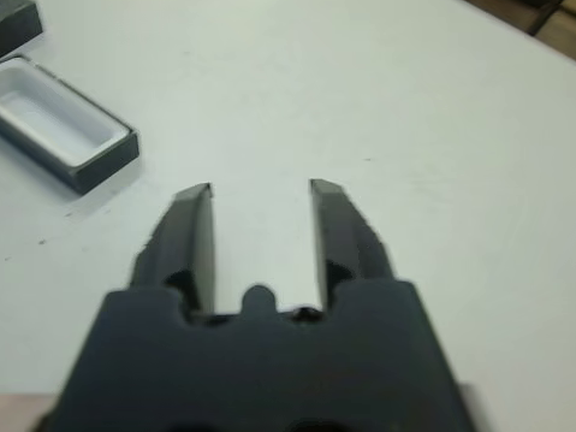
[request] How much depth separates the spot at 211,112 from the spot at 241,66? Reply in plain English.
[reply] The camera's distance to the spot at 241,66 is greater than its distance to the spot at 211,112 by 4.5 cm.
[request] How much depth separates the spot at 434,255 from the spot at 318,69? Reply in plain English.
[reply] The camera's distance to the spot at 318,69 is greater than its distance to the spot at 434,255 by 9.7 cm.
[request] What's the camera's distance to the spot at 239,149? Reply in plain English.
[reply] The distance from the camera to the spot at 239,149 is 26.3 cm.
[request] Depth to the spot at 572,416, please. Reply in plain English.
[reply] The spot at 572,416 appears at a camera distance of 21.5 cm.
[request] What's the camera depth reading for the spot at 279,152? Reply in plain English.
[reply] In camera coordinates, the spot at 279,152 has a depth of 27.2 cm.
